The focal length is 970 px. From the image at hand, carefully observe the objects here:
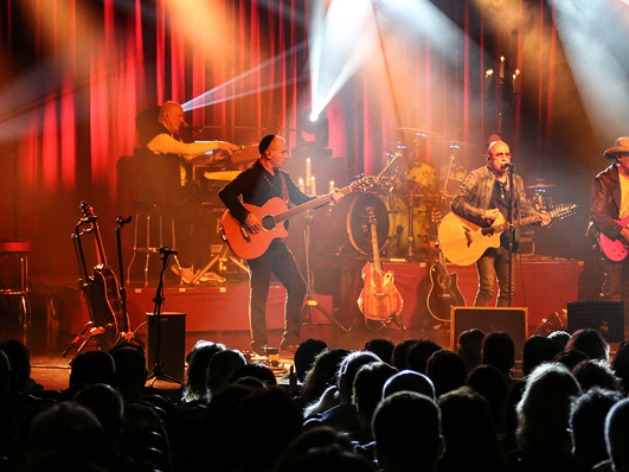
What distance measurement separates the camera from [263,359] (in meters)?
8.56

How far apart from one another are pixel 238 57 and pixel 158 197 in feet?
11.8

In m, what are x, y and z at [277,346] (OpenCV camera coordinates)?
(-0.36, 1.11, 9.81)

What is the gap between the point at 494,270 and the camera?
950 cm

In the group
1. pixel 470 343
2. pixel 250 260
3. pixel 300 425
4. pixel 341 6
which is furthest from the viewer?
pixel 341 6

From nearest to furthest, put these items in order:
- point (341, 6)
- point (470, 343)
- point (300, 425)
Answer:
1. point (300, 425)
2. point (470, 343)
3. point (341, 6)

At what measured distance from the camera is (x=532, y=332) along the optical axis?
36.1ft

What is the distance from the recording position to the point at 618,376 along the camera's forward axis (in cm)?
513

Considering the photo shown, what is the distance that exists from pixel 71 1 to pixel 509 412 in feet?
37.5

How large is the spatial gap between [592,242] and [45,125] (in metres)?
7.98

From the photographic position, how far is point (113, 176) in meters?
14.1

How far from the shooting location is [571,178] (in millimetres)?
14428

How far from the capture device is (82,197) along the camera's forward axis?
1414 cm

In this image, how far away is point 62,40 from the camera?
14.0 meters

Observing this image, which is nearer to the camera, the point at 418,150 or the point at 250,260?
the point at 250,260

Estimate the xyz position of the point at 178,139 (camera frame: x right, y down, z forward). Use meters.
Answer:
(-1.68, -1.20, 12.25)

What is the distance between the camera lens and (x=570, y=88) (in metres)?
14.6

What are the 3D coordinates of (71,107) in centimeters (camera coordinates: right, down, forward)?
(-341, -182, 1405)

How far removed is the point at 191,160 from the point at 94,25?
3304 millimetres

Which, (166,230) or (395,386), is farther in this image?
(166,230)

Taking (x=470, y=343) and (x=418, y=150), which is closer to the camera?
(x=470, y=343)

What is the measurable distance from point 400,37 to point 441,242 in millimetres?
6277

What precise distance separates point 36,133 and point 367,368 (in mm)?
10932
